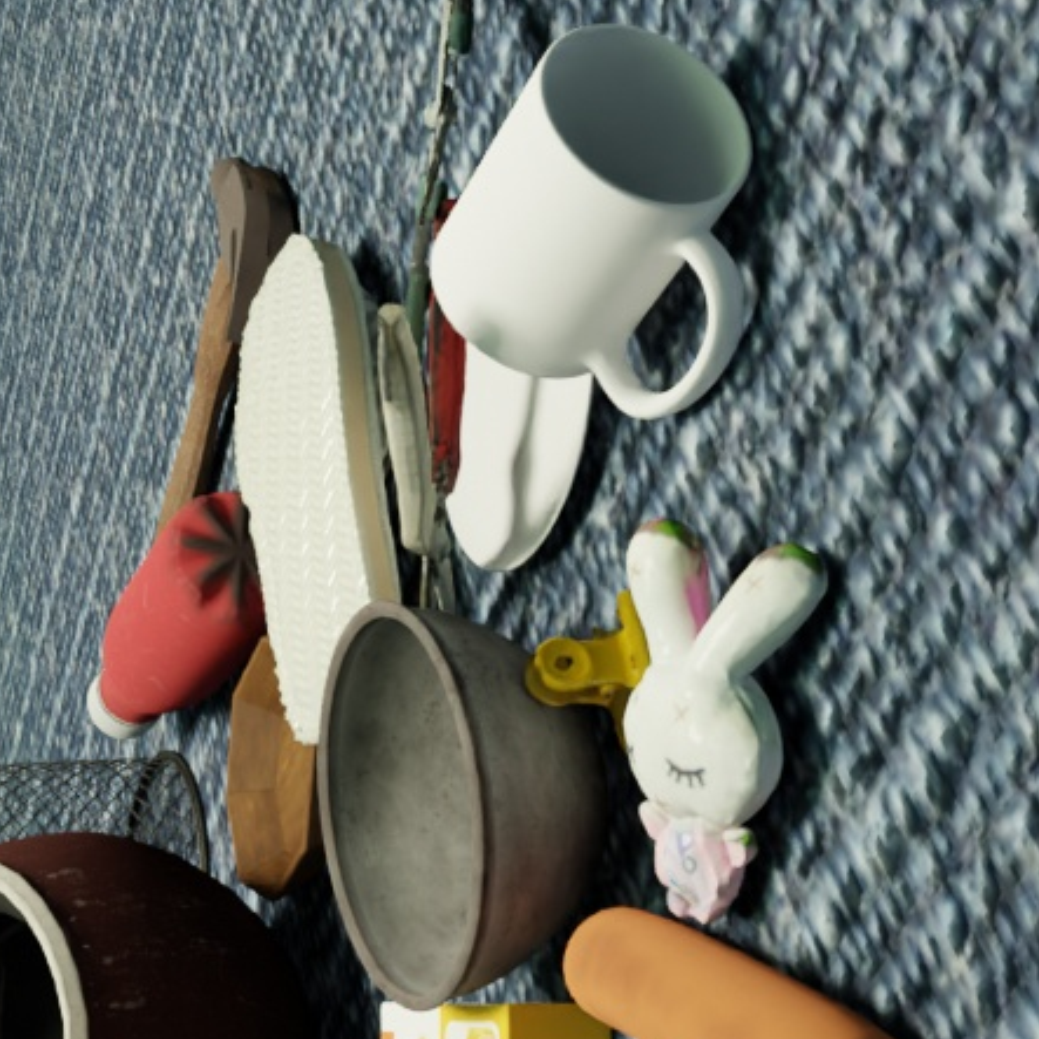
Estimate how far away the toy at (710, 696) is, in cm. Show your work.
Edges: (774, 546), (705, 923)
True size parallel to the image plane ≈ 11.7 cm
Apparent size = √((774 - 705)² + (923 - 546)²) = 383 px
Focal length ≈ 2150 px
Depth = focal length · true size / apparent size = 2150 · 11.7 / 383 = 65.7 cm
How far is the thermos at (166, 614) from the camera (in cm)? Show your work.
Edges: (242, 502), (103, 733)
True size parallel to the image plane ≈ 14.4 cm
Apparent size = √((242 - 103)² + (733 - 502)²) = 270 px
Depth = focal length · true size / apparent size = 2150 · 14.4 / 270 = 114.7 cm
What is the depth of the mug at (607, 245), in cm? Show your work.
Edges: (629, 25), (629, 417)
True size parallel to the image plane ≈ 12.8 cm
Apparent size = 417 - 25 = 392 px
Depth = focal length · true size / apparent size = 2150 · 12.8 / 392 = 70.2 cm
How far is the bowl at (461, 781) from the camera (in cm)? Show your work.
Edges: (436, 610), (436, 1007)
True size parallel to the image plane ≈ 14.2 cm
Apparent size = 1007 - 610 = 397 px
Depth = focal length · true size / apparent size = 2150 · 14.2 / 397 = 76.9 cm
